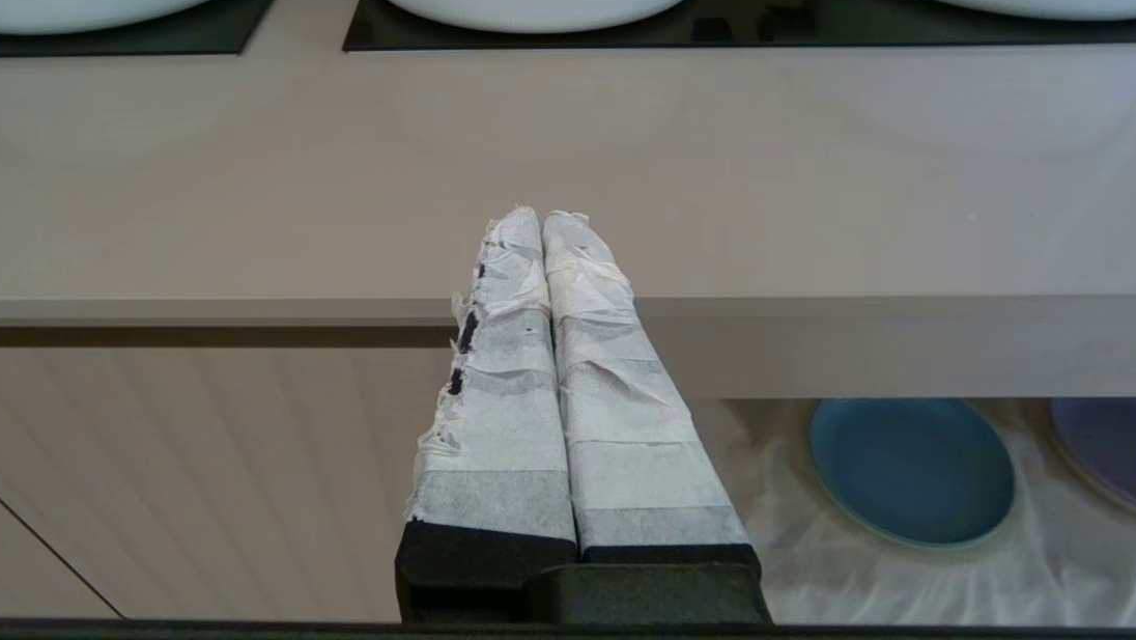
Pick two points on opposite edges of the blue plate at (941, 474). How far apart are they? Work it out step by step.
Real span ≈ 19.3 cm
Edge pixels: (816, 474), (1015, 474)
Span in pixels = 1015 - 816 = 199 px
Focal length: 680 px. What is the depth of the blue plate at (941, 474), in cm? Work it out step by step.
Distance from the camera = focal length · real span / span in pixels = 680 · 19.3 / 199 = 65.9 cm
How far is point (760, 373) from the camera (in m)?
0.372
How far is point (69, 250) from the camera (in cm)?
35.7
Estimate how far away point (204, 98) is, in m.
0.473
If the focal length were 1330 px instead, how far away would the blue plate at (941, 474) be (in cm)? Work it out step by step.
Distance from the camera = focal length · real span / span in pixels = 1330 · 19.3 / 199 = 129.0 cm
